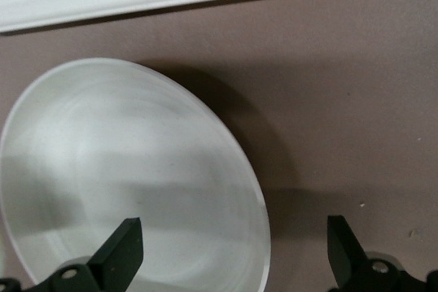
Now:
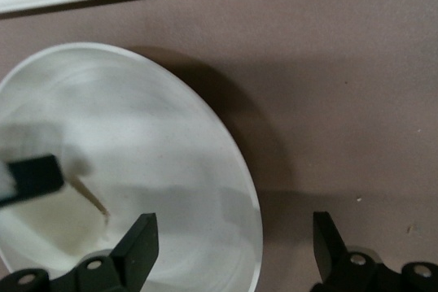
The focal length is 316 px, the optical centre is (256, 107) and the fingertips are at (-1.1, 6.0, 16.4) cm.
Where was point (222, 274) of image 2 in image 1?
[232, 276]
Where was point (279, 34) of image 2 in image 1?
[284, 48]
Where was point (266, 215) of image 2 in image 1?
[273, 212]
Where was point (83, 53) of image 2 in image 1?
[98, 67]
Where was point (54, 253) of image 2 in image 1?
[68, 254]
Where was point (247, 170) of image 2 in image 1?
[252, 169]
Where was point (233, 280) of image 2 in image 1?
[242, 281]
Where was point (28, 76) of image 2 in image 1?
[46, 89]
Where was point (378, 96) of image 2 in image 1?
[379, 105]
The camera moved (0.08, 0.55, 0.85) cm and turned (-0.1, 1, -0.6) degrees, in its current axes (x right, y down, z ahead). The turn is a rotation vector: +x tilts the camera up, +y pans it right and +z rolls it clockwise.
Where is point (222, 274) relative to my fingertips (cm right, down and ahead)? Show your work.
Match in image 1: (232, 276)
Lens distortion: small
With the camera's turn undone = (232, 276) rotated by (0.1, -1, 0.6) degrees = (225, 275)
Parallax in x = 225 - 222 = 3 px, too small to triangulate
Depth: about 18.6 cm
Right of the camera = (x - centre x) * depth / focal length = (222 - 256) * 18.6 / 316 = -2.0 cm
Down from the camera = (y - centre y) * depth / focal length = (274 - 107) * 18.6 / 316 = 9.8 cm
Offset = (right, down, depth) - fingertips = (-2.0, 9.8, 18.6) - (-1.1, 6.0, 16.4) = (-0.9, 3.8, 2.2) cm
Would the fingertips close on that exact spot? no
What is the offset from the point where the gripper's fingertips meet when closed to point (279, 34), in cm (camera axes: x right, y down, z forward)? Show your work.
Match in image 1: (284, 48)
Lens distortion: small
With the camera's turn undone = (284, 48) rotated by (0.1, -1, 0.6) degrees = (279, 48)
Parallax in y = 48 - 34 = 14 px
Pixels from centre = 48 - 107 = -59 px
Depth = (focal length * move down - pixels from centre * move ahead) / parallax = (316 * 0.55 - (-59) * 0.85) / 14 = (173.8 - (-50.15)) / 14 = 223.95 / 14 = 16.0 cm
Right of the camera = (x - centre x) * depth / focal length = (279 - 256) * 16.0 / 316 = 1.2 cm
Down from the camera = (y - centre y) * depth / focal length = (34 - 107) * 16.0 / 316 = -3.7 cm
Offset = (right, down, depth) - fingertips = (1.2, -3.7, 16.0) - (-1.1, 6.0, 16.4) = (2.3, -9.7, -0.4) cm
Would the fingertips close on that exact spot? no
